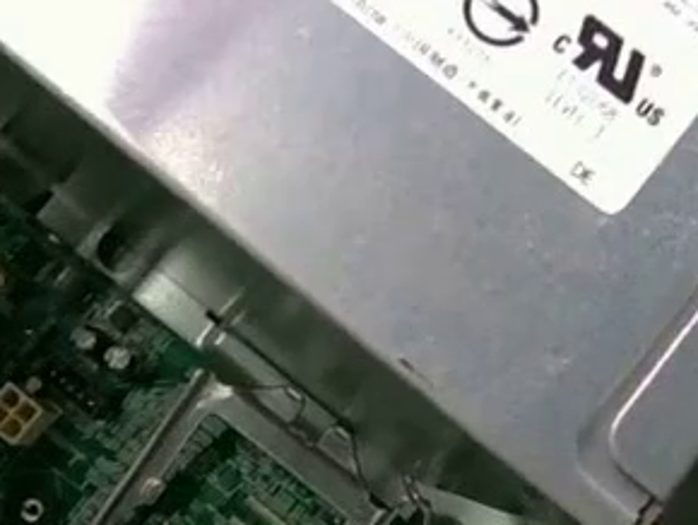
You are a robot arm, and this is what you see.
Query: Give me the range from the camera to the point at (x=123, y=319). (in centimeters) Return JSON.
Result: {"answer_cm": 21.2}
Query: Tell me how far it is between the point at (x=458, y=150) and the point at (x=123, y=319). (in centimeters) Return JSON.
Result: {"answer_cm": 15.1}
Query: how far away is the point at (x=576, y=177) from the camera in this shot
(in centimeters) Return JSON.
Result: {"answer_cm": 7.4}
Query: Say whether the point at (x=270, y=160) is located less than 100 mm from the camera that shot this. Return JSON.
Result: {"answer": true}
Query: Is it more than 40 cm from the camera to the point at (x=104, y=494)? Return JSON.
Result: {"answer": false}
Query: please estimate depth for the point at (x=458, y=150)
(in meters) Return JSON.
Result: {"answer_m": 0.074}
